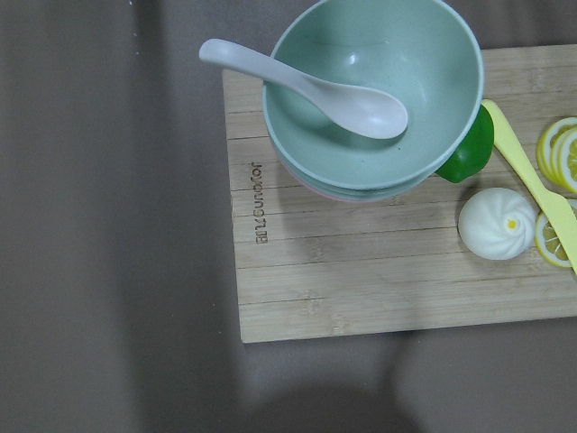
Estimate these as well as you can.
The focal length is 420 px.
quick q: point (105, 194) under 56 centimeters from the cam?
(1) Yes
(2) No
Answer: (1) Yes
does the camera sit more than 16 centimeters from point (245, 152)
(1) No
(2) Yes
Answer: (2) Yes
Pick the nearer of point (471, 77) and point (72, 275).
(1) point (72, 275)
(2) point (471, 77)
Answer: (2) point (471, 77)
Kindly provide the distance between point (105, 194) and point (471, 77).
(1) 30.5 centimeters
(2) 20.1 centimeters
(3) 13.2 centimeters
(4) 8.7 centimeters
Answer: (1) 30.5 centimeters
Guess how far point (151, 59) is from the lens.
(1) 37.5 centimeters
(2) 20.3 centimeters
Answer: (1) 37.5 centimeters
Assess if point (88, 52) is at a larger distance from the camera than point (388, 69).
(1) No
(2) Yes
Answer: (2) Yes
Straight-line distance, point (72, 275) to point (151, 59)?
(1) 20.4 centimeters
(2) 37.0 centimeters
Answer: (1) 20.4 centimeters
